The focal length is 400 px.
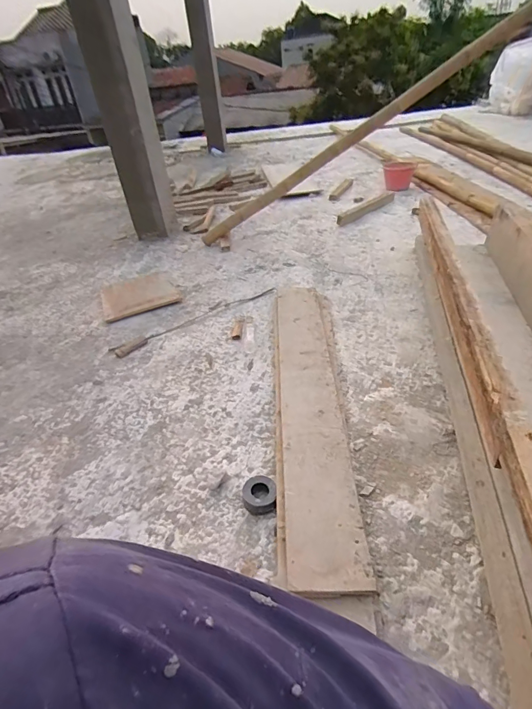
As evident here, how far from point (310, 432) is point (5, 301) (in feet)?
5.434

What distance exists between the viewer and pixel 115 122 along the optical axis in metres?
2.047

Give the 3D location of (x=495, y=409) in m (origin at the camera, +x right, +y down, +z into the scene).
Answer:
(0.430, 0.103, 0.759)

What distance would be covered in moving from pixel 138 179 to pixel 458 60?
1.621m

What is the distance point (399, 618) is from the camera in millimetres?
746

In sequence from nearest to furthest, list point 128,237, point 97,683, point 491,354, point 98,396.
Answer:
point 97,683 → point 491,354 → point 98,396 → point 128,237

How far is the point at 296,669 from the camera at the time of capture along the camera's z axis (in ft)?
0.464

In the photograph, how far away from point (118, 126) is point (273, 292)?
4.085ft

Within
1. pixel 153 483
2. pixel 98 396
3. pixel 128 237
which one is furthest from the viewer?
pixel 128 237

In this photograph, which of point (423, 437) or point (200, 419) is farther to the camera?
point (200, 419)

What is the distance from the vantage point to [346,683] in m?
0.160

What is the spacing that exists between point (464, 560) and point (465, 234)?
1.626m

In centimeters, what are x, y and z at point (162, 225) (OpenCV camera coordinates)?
(-59.5, -73.9, 232.7)

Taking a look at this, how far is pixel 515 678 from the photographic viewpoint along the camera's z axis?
60.1 cm

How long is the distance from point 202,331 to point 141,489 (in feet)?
2.343

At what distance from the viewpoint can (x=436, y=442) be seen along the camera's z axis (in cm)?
105.5

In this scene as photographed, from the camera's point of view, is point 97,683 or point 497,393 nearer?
point 97,683

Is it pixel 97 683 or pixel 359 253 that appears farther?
pixel 359 253

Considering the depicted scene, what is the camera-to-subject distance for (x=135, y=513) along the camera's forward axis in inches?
38.10

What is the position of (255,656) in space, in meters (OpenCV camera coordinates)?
(-0.003, 0.094, 0.126)

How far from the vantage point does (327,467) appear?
3.228 ft

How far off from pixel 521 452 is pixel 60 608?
73.9 cm

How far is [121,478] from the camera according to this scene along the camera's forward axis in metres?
1.058
